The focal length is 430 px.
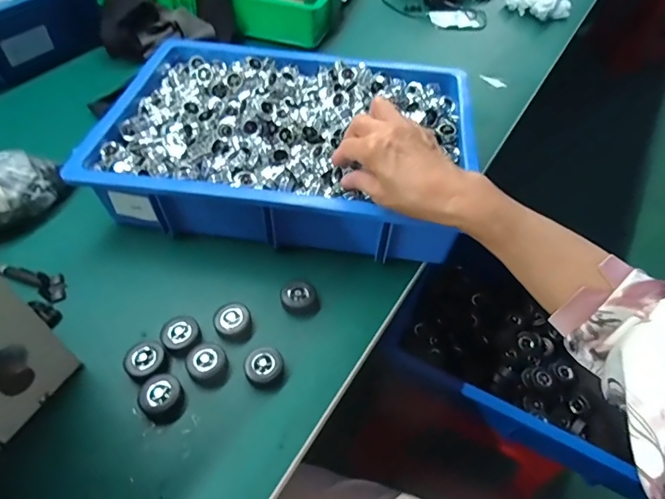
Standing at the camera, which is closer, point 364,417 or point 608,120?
point 364,417

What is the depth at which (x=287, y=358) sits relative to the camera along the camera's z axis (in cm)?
43.3

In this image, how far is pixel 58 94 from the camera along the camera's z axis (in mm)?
744

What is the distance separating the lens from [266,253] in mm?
500

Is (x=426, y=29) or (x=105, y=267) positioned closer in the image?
(x=105, y=267)

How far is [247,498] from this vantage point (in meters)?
0.35

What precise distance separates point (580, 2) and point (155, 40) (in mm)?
1292

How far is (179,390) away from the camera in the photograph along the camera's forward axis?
39.7 cm

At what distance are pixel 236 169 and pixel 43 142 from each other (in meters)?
0.47

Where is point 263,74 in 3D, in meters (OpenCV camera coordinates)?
(-0.093, -0.237, 0.580)

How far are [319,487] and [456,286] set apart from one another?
41.5 centimetres

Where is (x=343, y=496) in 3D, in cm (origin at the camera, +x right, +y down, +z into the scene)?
(1.3, 28.3, 49.3)

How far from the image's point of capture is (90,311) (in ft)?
1.50

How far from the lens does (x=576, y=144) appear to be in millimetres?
1788

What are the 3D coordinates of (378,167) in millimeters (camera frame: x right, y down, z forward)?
(42, -74, 392)

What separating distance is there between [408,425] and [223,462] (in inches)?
28.58

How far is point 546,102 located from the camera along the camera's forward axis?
5.893 feet

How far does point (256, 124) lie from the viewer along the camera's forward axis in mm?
515

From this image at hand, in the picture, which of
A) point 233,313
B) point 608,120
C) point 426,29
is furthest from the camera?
point 608,120

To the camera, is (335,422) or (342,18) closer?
(342,18)

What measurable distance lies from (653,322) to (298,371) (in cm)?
30.6

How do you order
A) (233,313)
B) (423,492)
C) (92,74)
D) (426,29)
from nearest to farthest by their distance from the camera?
(233,313), (92,74), (426,29), (423,492)

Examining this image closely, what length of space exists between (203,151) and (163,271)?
0.482 ft
